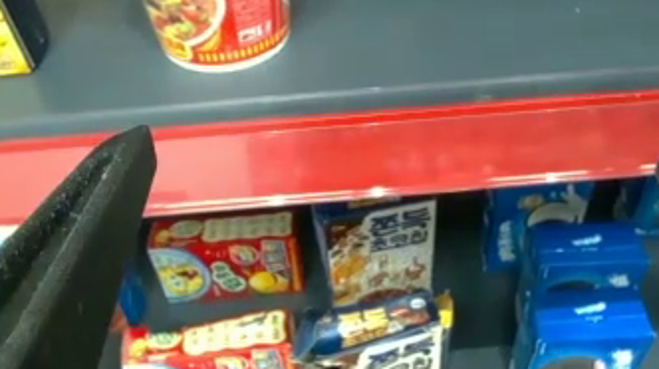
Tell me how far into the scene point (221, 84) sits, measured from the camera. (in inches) 11.8 in
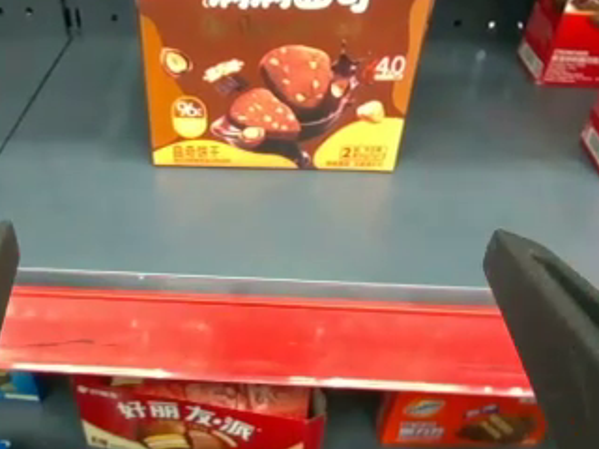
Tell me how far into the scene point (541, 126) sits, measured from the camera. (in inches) 16.3 in
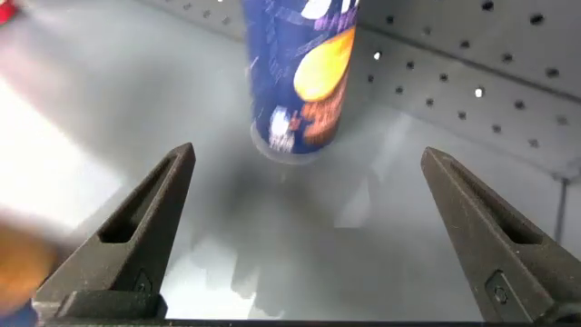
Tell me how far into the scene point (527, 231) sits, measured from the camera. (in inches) 3.2 in
